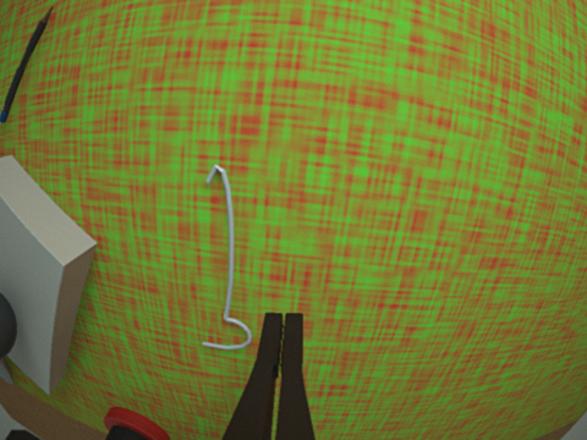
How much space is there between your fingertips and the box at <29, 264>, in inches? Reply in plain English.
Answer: 7.6 in in a straight line.
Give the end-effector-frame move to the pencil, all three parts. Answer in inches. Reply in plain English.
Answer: Move the gripper 8.5 in left, 6.5 in up and 2.0 in forward.
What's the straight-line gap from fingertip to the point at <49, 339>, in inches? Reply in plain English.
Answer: About 8.6 in from the point at <49, 339>.
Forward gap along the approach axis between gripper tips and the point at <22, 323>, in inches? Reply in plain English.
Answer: Still 0.4 in.
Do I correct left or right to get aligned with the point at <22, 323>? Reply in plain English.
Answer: Left, judging by the image.
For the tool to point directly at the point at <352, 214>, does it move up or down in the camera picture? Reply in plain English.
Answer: Shift up.
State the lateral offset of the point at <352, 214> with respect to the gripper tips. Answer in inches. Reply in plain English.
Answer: For the point at <352, 214>: 1.5 in right.
